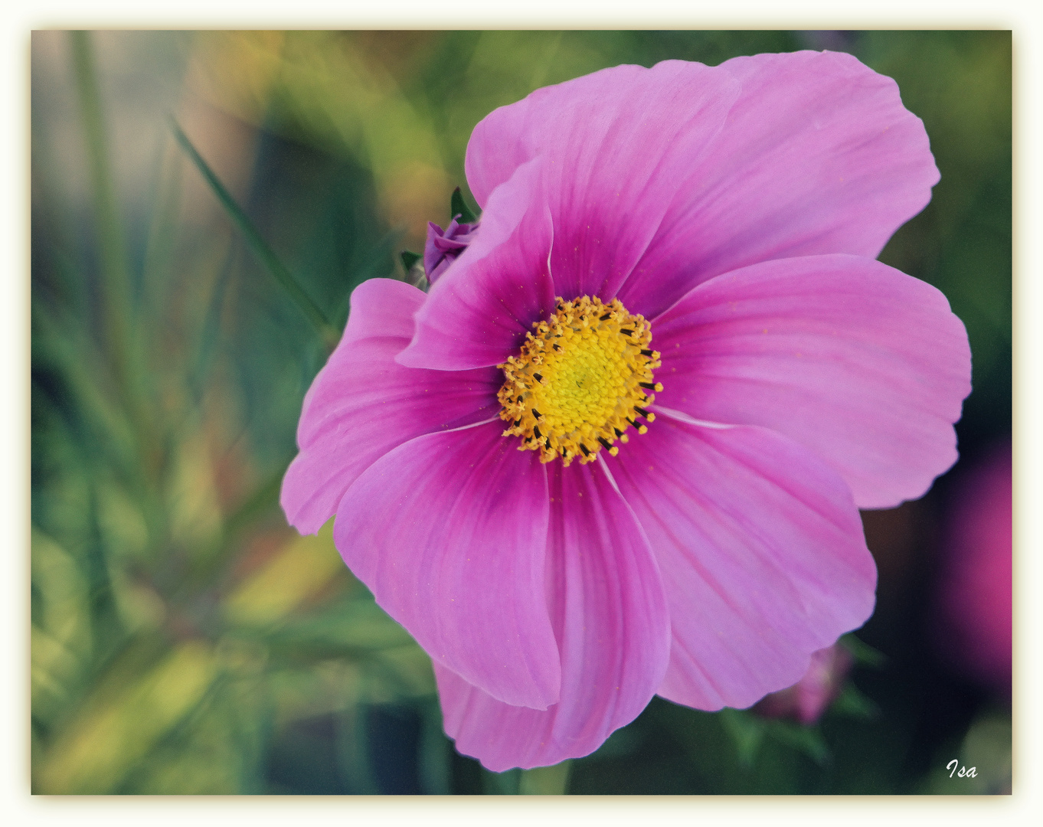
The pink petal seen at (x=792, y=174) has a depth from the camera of one hundred eleven millimetres.
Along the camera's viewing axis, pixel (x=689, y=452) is one hundred twenty-one millimetres out.
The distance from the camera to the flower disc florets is one hundred fourteen millimetres.
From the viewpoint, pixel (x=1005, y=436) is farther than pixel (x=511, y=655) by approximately thirty-two millimetres.
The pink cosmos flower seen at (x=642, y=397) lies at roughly one hundred seventeen millimetres from the camera.
